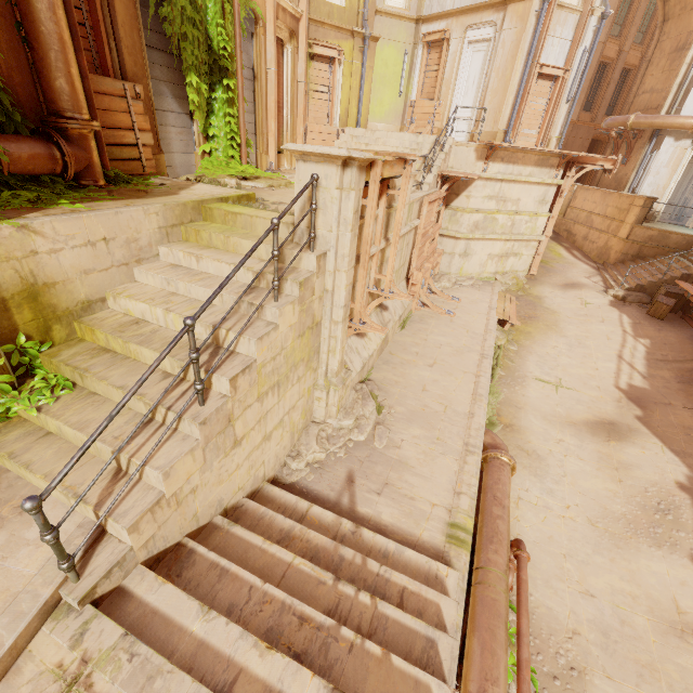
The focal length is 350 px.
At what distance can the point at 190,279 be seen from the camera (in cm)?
470

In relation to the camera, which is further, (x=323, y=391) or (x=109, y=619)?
(x=323, y=391)

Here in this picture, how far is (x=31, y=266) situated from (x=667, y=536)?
11.1 m

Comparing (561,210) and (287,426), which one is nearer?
(287,426)

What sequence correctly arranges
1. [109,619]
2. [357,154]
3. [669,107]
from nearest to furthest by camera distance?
[109,619] < [357,154] < [669,107]

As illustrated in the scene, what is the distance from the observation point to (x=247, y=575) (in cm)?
342

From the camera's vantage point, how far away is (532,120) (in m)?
14.5

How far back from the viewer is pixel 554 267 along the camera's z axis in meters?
16.6

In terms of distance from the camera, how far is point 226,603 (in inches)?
126

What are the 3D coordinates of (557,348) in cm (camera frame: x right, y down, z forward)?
(710, 5, 1169)

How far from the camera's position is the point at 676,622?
5711 mm

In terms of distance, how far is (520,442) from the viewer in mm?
8562

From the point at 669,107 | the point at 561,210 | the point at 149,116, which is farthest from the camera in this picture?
the point at 561,210

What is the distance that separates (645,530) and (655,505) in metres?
0.73

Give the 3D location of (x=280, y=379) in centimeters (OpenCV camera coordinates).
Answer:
(-90, 45, 477)

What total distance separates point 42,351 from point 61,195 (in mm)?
2321

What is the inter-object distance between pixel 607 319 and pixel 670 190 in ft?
29.9

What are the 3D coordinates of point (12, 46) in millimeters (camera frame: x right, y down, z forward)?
(-4587, -4126, 4758)

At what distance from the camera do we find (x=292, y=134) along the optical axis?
43.1 feet

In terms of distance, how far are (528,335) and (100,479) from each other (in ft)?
41.3

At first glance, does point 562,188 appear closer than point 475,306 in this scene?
No

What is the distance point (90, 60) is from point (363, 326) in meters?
6.74

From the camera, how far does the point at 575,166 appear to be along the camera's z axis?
13.6 m
